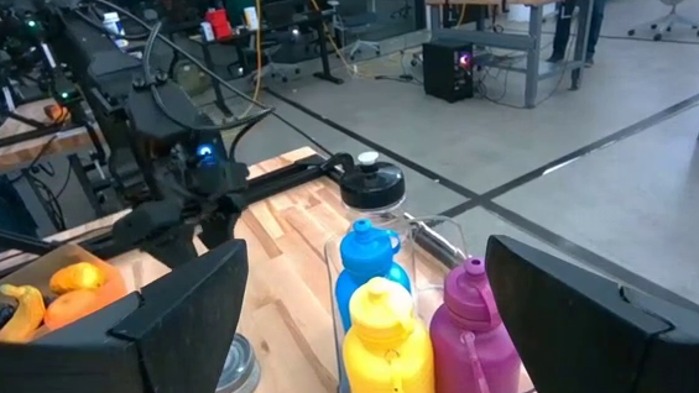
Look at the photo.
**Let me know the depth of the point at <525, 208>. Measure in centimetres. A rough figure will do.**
Looks like 222 cm.

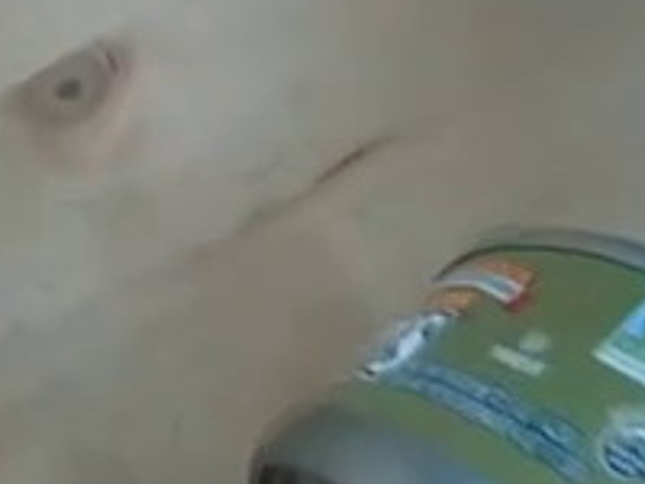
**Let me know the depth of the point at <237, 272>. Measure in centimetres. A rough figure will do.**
Looks like 14 cm.

